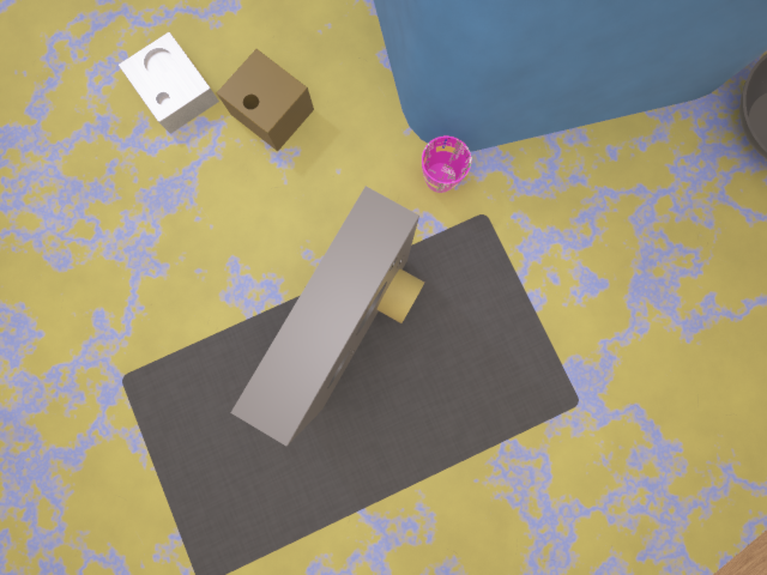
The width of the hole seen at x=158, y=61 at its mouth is 2.9 centimetres.
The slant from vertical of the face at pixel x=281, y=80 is 90°.
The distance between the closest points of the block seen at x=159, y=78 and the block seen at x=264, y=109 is 1.9 centimetres.
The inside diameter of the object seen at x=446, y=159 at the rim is 4.3 centimetres.
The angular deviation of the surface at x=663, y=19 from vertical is 0°.
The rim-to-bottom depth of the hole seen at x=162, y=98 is 0.6 centimetres.
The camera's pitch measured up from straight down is 7°.
